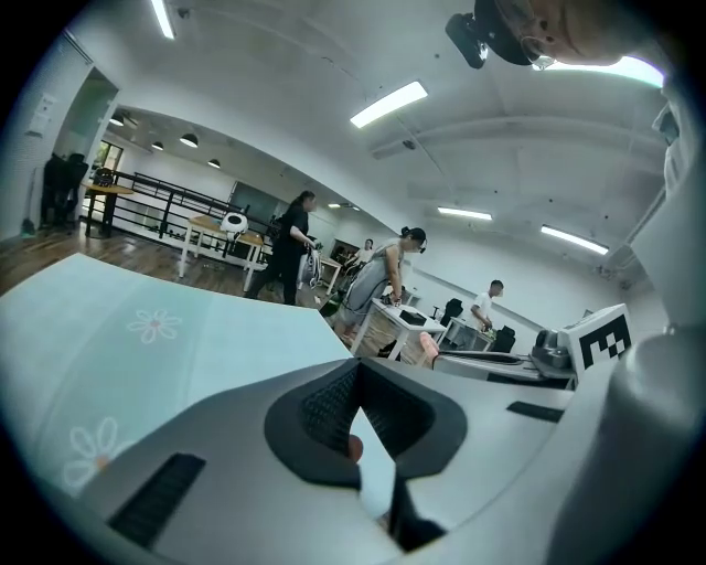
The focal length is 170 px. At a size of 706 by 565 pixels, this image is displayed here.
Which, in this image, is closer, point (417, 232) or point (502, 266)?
point (417, 232)

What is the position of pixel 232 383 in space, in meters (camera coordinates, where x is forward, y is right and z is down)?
(0.287, -0.274, 0.234)

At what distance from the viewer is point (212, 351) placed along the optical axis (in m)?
0.33

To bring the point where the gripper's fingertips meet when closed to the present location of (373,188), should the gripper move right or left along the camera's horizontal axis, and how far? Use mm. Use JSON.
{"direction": "right", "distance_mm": 428}

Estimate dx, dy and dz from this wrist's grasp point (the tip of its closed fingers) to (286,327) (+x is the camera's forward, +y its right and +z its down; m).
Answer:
(0.490, -0.270, 0.131)

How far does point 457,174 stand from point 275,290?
392.1 centimetres

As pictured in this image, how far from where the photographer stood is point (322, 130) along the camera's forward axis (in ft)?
8.02

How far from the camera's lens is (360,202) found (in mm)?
3530

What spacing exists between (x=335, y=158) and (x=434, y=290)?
13.250 ft

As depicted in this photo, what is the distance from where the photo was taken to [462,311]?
12.148ft

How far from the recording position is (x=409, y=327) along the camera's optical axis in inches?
52.03

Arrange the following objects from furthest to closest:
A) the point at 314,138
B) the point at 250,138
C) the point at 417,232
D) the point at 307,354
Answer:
1. the point at 314,138
2. the point at 250,138
3. the point at 417,232
4. the point at 307,354

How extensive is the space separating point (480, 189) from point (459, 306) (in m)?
2.66

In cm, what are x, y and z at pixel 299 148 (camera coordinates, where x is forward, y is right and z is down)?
(243.1, -97.5, -232.4)

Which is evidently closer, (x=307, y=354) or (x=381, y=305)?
(x=307, y=354)

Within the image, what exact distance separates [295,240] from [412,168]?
3052 millimetres

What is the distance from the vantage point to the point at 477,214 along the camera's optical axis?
2634mm

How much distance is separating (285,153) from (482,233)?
15.770ft

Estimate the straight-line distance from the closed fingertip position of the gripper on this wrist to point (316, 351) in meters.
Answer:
0.50

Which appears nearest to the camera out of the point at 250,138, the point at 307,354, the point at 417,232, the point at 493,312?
the point at 307,354

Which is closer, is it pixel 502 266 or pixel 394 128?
pixel 394 128

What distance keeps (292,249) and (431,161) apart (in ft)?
8.09

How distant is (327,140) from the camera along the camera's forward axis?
2.59m

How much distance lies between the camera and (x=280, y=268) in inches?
72.87

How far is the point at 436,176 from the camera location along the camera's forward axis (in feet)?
9.69

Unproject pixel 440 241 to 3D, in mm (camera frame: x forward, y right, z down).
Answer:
(4464, 2501, -1108)

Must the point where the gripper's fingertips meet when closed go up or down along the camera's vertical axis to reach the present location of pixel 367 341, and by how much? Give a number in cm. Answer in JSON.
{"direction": "down", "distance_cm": 83.7}
